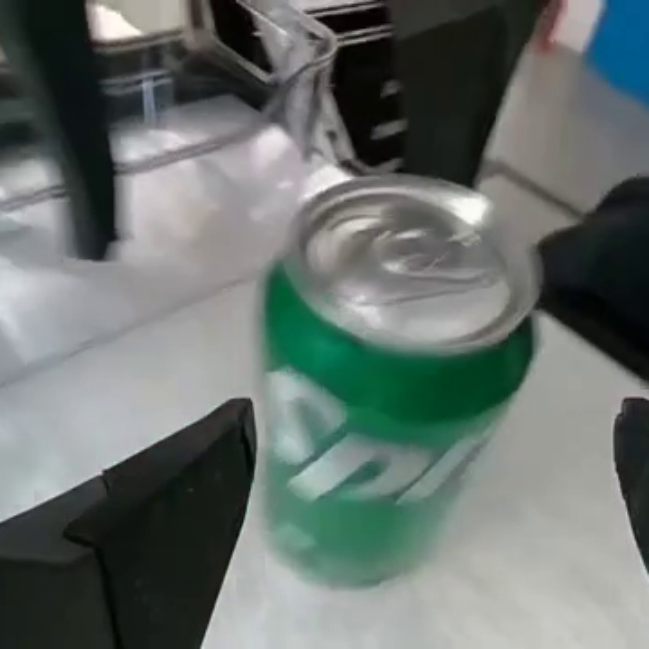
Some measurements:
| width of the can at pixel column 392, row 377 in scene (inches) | 2.2 |
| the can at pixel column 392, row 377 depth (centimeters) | 11.0 |
